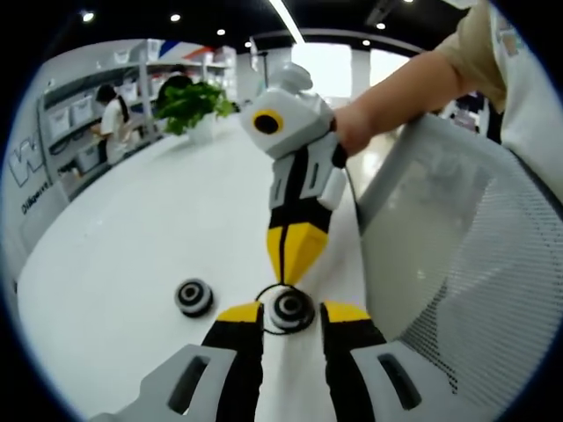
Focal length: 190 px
What's the depth to the surface at (206, 272)?
A: 17 inches
B: 8 inches
C: 34 inches
D: 68 inches
-> B
The surface at (397, 142): less than 17 inches from camera?
A: No
B: Yes
-> B
How much distance separates the camera from the surface at (356, 93)?
A: 83 inches
B: 158 inches
-> B
What distance is the surface at (266, 269) from the camera at?
A: 2 inches
B: 8 inches
C: 17 inches
D: 4 inches
-> B
I'd like the distance from the camera to the surface at (283, 192).
A: 12 inches
B: 7 inches
-> B
